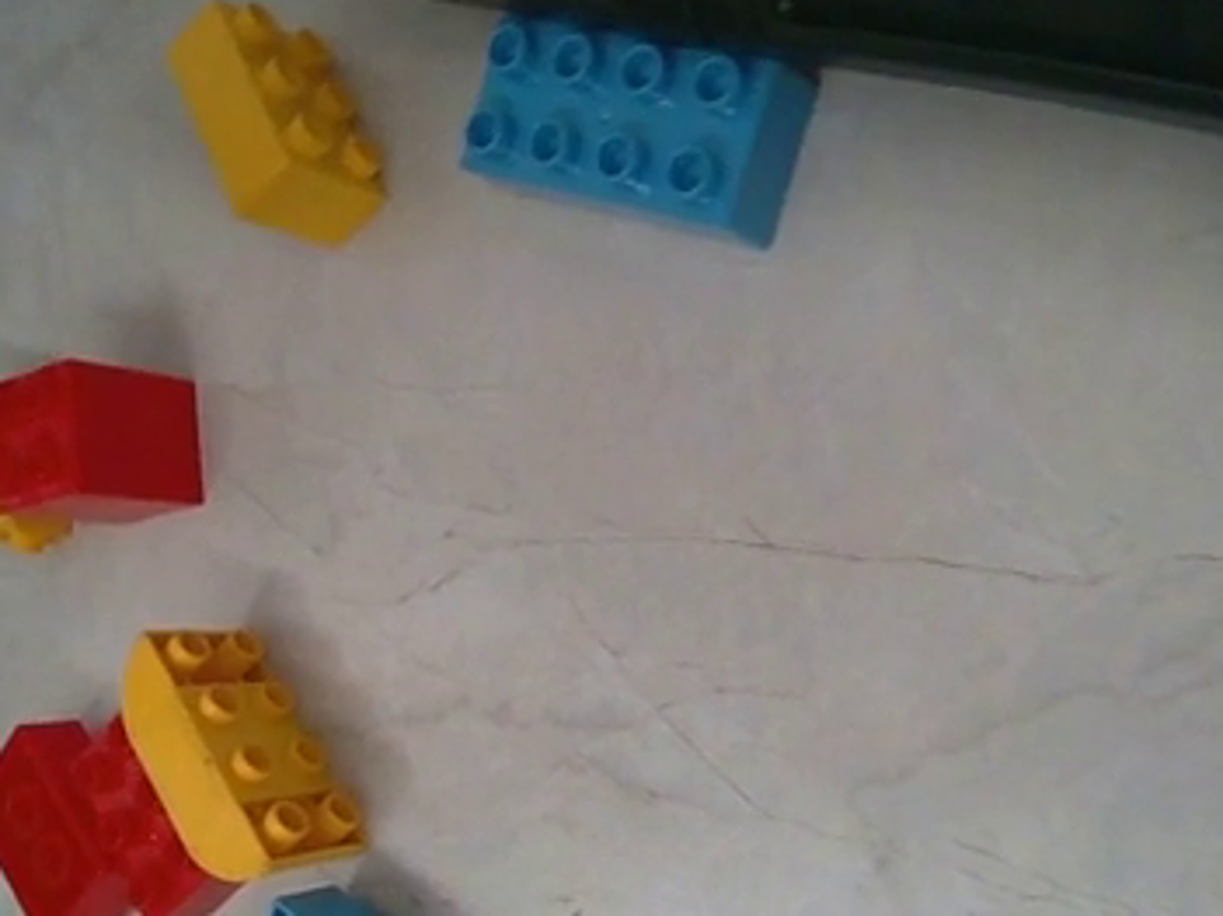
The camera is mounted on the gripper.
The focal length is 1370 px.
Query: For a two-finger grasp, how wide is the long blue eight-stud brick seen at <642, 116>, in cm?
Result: 3 centimetres
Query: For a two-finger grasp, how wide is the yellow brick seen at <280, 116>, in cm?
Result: 3 centimetres
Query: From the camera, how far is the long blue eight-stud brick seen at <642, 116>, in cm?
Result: 25 centimetres
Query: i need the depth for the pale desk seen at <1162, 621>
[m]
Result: 0.22 metres
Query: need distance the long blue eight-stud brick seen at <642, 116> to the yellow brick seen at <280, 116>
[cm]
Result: 9 centimetres
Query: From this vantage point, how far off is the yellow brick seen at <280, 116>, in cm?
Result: 29 centimetres
